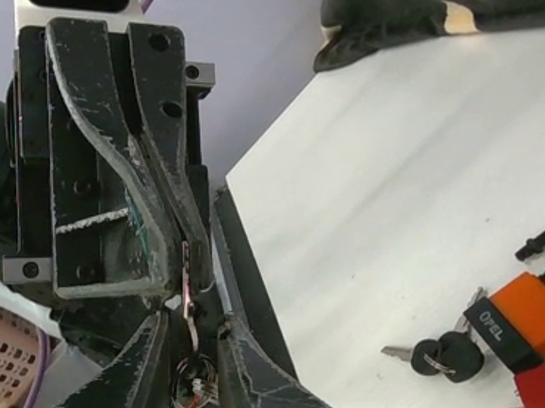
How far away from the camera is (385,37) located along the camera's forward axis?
23.23 inches

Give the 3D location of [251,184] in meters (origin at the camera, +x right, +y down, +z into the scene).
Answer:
(-0.026, -0.021, 0.667)

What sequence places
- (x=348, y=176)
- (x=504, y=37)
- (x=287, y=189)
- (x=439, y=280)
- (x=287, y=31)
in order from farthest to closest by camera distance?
(x=287, y=31)
(x=287, y=189)
(x=348, y=176)
(x=504, y=37)
(x=439, y=280)

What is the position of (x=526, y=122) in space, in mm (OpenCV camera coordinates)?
(170, -53, 418)

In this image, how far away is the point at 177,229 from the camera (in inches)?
5.54

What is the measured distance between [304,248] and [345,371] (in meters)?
0.144

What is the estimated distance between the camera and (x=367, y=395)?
37.9 centimetres

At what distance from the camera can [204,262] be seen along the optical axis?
140 mm

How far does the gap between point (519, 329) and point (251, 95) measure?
50.4 centimetres

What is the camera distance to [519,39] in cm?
47.2

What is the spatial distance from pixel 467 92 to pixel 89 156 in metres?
0.361

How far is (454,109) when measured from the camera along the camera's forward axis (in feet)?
1.577

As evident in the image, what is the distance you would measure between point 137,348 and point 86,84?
0.370 ft

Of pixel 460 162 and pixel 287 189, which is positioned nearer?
pixel 460 162

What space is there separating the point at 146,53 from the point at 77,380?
0.622m

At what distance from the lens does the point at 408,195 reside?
463mm

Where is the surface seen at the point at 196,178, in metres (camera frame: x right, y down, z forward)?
(-0.029, -0.009, 0.220)

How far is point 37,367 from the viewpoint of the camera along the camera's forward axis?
0.800 m

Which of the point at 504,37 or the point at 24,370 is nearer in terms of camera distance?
the point at 504,37

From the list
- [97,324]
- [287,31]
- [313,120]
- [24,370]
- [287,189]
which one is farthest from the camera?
[24,370]

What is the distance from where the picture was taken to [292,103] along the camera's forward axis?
699mm

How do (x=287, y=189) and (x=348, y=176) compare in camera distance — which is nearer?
(x=348, y=176)

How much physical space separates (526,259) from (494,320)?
54 millimetres
